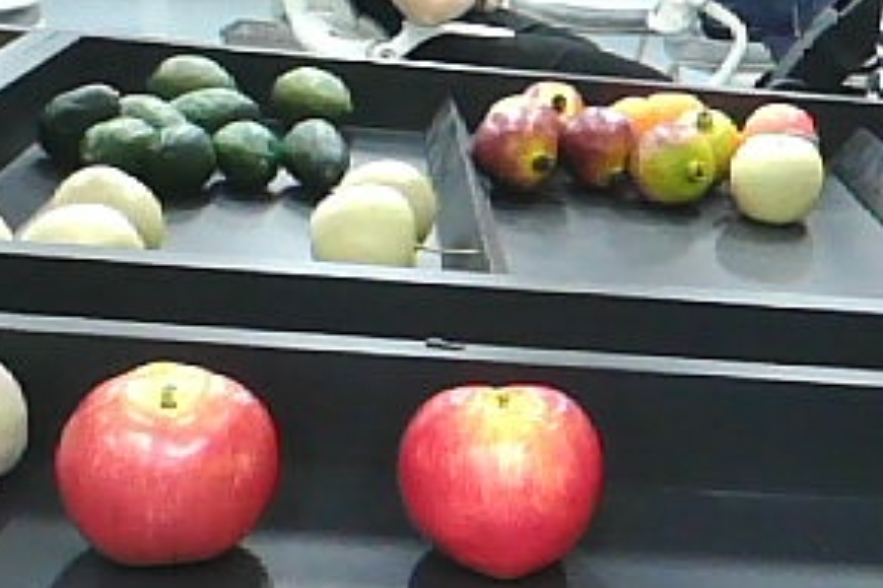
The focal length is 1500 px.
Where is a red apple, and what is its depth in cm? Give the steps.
Position in the image: (500, 470)
Edges: (400, 481), (601, 481)
Apparent size = 601 − 400 = 201 px
True size ≈ 9.7 cm
Distance = focal length × true size / apparent size = 1500 × 9.7 / 201 = 72.4 cm
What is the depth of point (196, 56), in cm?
154.5
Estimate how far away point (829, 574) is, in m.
0.773
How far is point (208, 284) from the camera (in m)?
0.908
